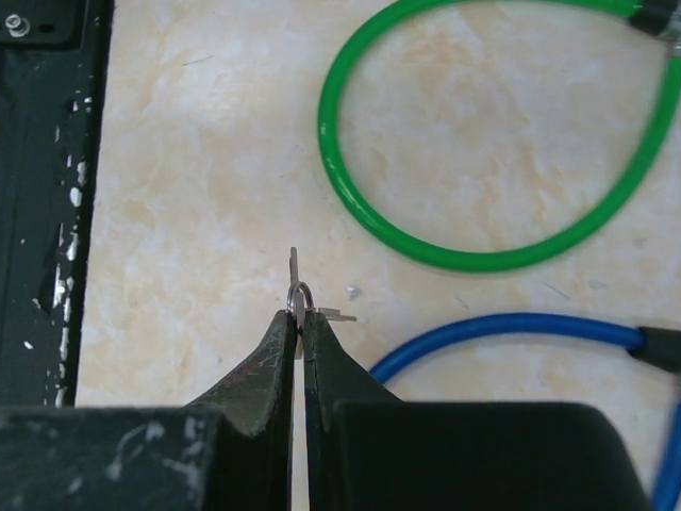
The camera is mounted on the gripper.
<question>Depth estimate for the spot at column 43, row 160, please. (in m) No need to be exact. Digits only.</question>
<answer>0.28</answer>
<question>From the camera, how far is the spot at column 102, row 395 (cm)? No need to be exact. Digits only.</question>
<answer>27</answer>
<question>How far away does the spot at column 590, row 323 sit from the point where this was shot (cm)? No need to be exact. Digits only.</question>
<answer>27</answer>
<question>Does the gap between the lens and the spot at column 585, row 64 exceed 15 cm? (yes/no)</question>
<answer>Yes.</answer>
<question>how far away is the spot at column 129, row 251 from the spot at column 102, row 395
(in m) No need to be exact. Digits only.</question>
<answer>0.09</answer>
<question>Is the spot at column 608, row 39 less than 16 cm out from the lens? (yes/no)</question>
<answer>No.</answer>
